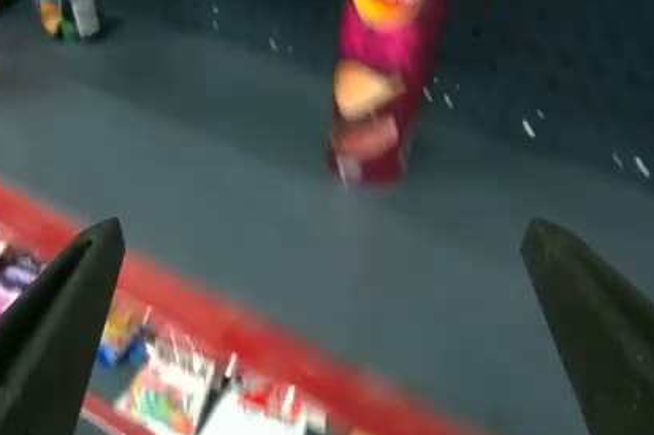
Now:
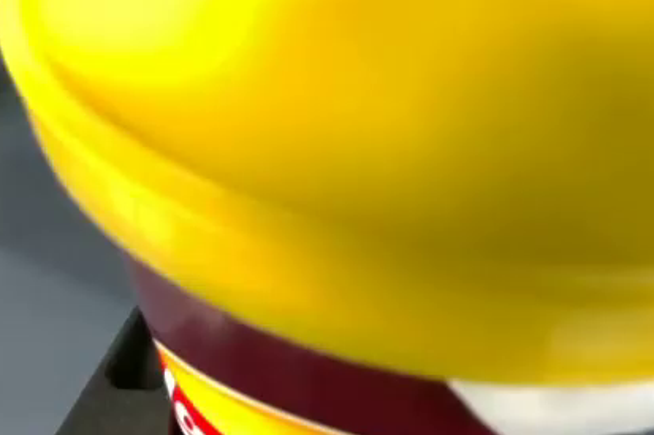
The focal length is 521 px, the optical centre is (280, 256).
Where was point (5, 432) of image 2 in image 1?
[121, 161]
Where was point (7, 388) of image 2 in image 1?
[122, 145]
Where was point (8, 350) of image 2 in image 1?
[123, 132]
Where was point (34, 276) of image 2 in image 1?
[137, 105]
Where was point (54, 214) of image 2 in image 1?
[149, 80]
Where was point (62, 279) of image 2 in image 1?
[153, 107]
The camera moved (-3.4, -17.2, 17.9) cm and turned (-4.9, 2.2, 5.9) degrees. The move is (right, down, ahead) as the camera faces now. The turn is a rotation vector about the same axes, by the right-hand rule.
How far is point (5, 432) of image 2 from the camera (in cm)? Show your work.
Same point in image 1: (121, 161)
Lens distortion: small
With the camera's turn undone = (121, 161) rotated by (4.9, -2.2, -5.9) degrees = (84, 131)
Parallax in y = 131 - 432 = -301 px
Pixels from centre = 131 - 256 = -125 px
Depth = (focal length * move down - pixels from centre * move ahead) / parallax = (521 * (-17.2) - (-125) * 17.9) / (-301) = (-8961.2 - (-2237.5)) / (-301) = -6723.7 / (-301) = 22.3 cm
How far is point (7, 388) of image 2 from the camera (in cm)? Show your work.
Same point in image 1: (122, 145)
Lens distortion: small
With the camera's turn undone = (122, 145) rotated by (4.9, -2.2, -5.9) degrees = (83, 114)
Parallax in y = 114 - 388 = -274 px
Pixels from centre = 114 - 256 = -142 px
Depth = (focal length * move down - pixels from centre * move ahead) / parallax = (521 * (-17.2) - (-142) * 17.9) / (-274) = (-8961.2 - (-2541.8)) / (-274) = -6419.4 / (-274) = 23.4 cm
